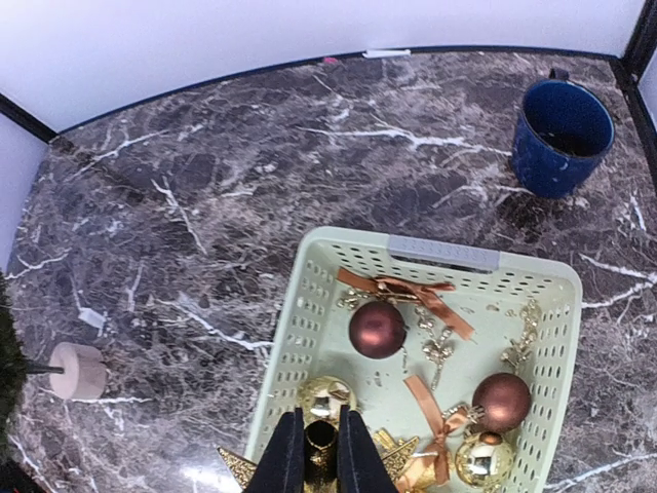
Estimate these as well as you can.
> With y measured downward from the top of the image, whose center has the higher y number, the blue mug near 564,127 or the gold ornament near 234,465?
The gold ornament.
> Sweeping a ruler's edge top-to-bottom across the picture, which object does it meet first, the blue mug near 564,127 or the gold ornament near 234,465?
The blue mug.
> The blue mug near 564,127 gets reached by a sideways scan starting at the image centre if the scan goes which way, right or left?
Right.
> To get the blue mug near 564,127 centred in the shot as soon as possible, should the camera turn left or right?
Right.
> If the two were slid sideways, each keeping its distance from the camera, until they overlapped in the picture, which of the gold ornament near 234,465 or the blue mug near 564,127 would be partly hidden?
The blue mug.
